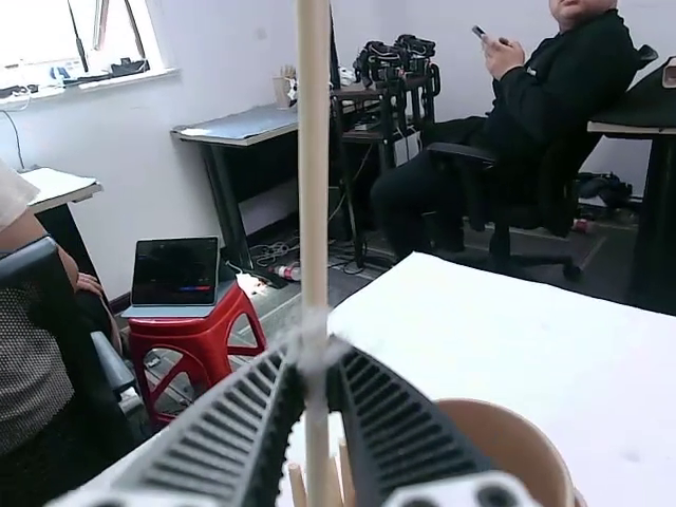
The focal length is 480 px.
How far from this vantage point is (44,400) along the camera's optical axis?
592mm

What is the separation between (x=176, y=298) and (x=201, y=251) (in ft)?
0.486

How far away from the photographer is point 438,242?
6.873 feet

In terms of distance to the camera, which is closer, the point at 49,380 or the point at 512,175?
the point at 49,380

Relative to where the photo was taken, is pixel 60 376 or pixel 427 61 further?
pixel 427 61

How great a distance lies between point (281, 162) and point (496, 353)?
2260 millimetres

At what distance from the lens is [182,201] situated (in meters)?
2.458

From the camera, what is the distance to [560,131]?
1.469 metres

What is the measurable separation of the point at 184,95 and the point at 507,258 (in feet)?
5.698

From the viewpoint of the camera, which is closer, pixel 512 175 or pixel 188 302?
pixel 188 302

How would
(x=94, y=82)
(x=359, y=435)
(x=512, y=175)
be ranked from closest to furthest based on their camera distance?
(x=359, y=435)
(x=512, y=175)
(x=94, y=82)

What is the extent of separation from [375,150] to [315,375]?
2445mm

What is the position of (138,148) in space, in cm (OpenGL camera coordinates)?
(-95.4, 50.6, -227.6)

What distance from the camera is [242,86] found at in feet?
8.520

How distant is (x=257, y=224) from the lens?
9.128 feet

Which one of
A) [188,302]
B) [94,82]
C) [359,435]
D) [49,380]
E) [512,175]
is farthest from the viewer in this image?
[94,82]

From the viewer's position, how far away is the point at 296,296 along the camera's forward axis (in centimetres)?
228.7

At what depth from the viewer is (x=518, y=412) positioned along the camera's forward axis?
43.1cm

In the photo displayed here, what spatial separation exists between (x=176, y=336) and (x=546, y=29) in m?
2.144

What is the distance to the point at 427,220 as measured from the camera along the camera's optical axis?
6.613 ft

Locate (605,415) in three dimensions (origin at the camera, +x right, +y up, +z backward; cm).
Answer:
(23.0, -13.9, -41.3)

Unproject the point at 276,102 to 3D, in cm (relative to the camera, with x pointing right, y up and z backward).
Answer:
(-36.1, 86.9, -273.4)

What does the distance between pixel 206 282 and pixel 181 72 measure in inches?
57.65
